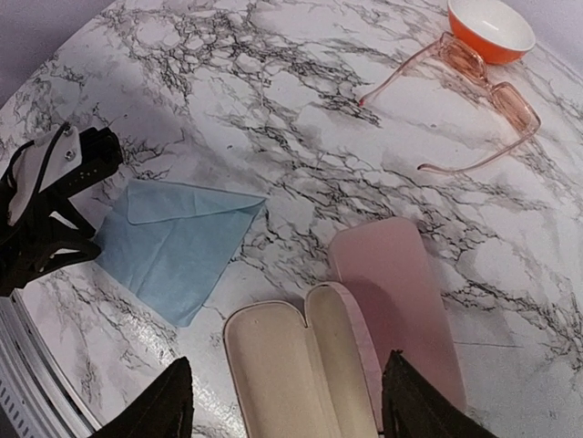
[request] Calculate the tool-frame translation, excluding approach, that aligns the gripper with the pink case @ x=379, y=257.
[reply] Right 2.6 in and down 1.2 in
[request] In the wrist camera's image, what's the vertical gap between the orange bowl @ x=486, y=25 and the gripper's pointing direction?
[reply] Up 7.1 in
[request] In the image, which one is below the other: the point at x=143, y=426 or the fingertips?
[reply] The point at x=143, y=426
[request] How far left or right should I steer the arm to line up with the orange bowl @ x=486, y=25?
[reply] Right 10.3 in
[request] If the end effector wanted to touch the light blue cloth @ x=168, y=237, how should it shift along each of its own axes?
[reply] Left 4.0 in, down 1.7 in and forward 6.6 in
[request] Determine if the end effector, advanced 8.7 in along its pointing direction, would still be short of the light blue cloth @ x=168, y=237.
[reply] No
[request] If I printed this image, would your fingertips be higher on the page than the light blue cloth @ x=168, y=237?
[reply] No
